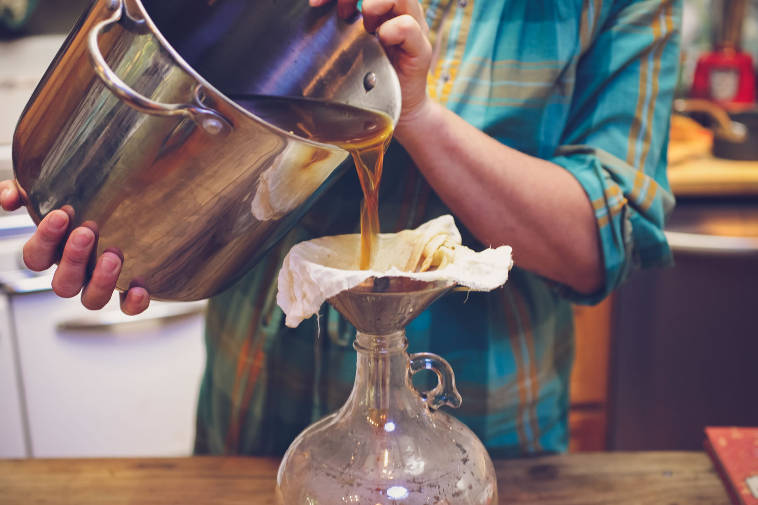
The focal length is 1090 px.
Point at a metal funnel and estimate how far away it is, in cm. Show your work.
Pixel: (387, 303)
Opposite edges: (338, 310), (455, 286)
Size in the image = sqrt((455 - 338)**2 + (310 - 286)**2) = 119 px
True size ~ 8.7 cm
Depth = focal length * true size / size in the image = 1090 * 8.7 / 119 = 79.7 cm
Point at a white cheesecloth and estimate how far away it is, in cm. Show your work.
Pixel: (388, 258)
Opposite edges: (279, 279), (509, 249)
Size in the image = sqrt((509 - 279)**2 + (279 - 249)**2) = 232 px
True size ~ 17.3 cm
Depth = focal length * true size / size in the image = 1090 * 17.3 / 232 = 81.3 cm
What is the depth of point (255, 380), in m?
1.181
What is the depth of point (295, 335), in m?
1.159
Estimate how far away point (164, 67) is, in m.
0.770
